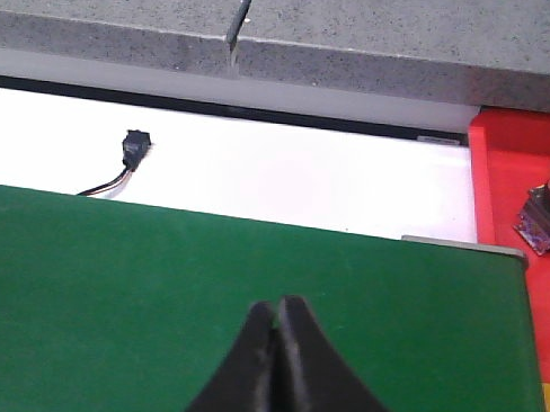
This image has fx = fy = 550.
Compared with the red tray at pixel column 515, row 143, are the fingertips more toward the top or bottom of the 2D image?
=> bottom
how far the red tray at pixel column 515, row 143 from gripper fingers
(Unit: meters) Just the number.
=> 0.442
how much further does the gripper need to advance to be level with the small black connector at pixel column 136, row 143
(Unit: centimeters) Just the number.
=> 38.2
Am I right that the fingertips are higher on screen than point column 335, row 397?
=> yes
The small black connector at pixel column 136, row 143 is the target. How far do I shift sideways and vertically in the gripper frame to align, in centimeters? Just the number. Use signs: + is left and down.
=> [12.8, 6.3]
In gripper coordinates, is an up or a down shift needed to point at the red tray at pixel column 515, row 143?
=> down
